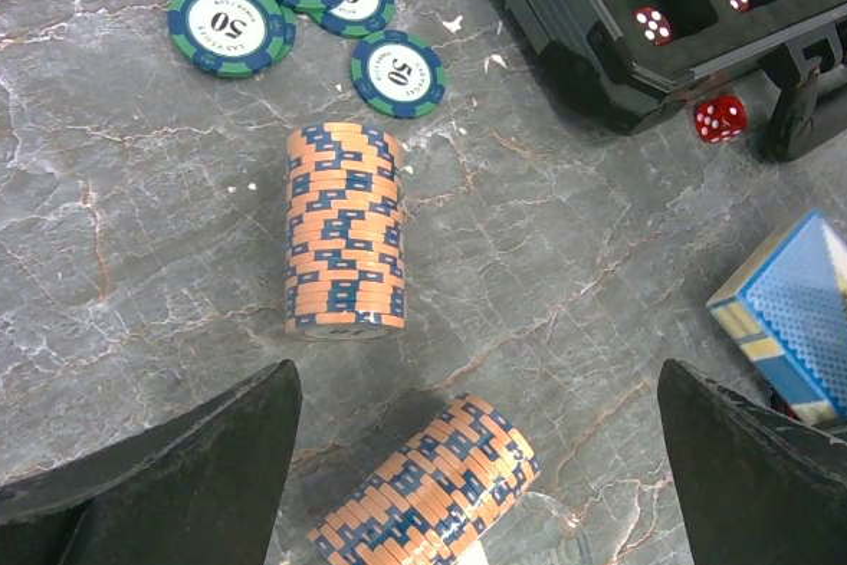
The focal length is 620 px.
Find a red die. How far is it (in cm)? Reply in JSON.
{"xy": [721, 118], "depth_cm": 30.4}
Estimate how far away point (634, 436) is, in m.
0.263
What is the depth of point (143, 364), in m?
0.202
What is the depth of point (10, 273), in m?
0.194
